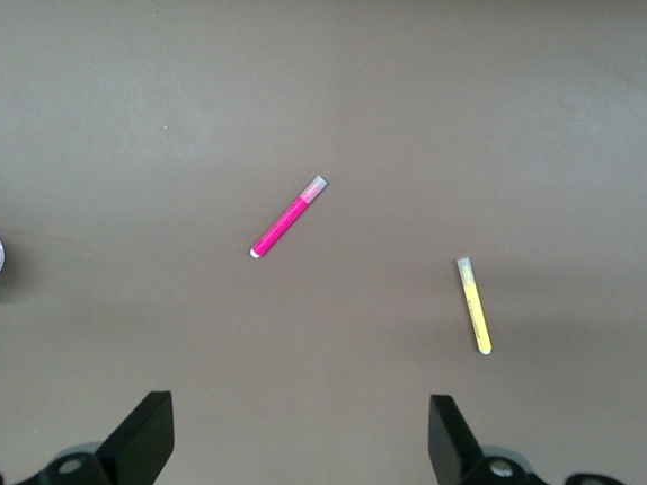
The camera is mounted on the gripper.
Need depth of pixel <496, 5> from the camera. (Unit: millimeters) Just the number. 516
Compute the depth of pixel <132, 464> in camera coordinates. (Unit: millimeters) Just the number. 120
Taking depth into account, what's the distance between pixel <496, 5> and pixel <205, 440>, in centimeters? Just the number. 68.2
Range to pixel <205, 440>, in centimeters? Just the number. 61.1
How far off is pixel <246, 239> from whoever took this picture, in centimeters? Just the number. 57.0
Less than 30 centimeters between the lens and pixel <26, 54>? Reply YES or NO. NO
